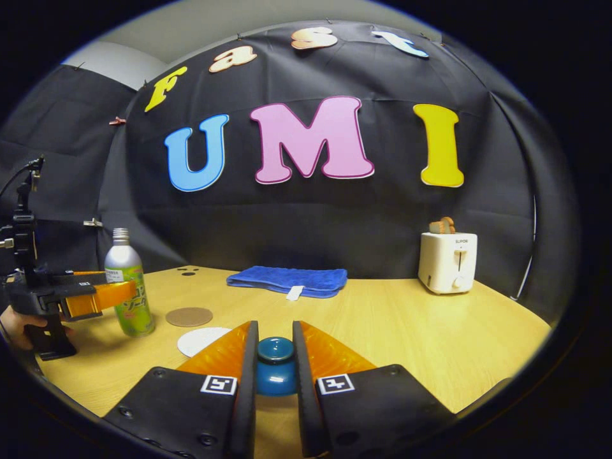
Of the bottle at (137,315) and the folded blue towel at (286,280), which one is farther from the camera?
The folded blue towel.
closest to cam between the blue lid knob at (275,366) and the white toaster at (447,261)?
The blue lid knob.
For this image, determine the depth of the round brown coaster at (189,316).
Approximately 0.317 m.
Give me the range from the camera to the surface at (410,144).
Approximately 0.484 m.
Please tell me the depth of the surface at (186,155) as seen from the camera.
Approximately 0.692 m.
